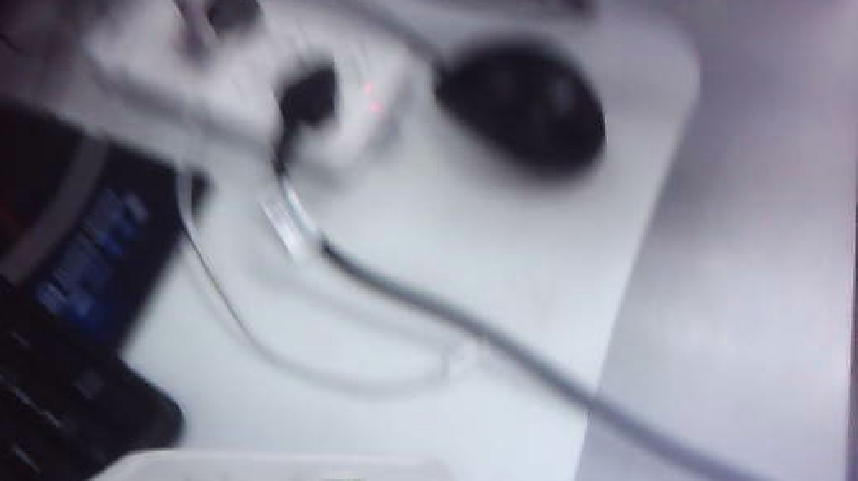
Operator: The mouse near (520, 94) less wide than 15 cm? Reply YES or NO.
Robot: YES
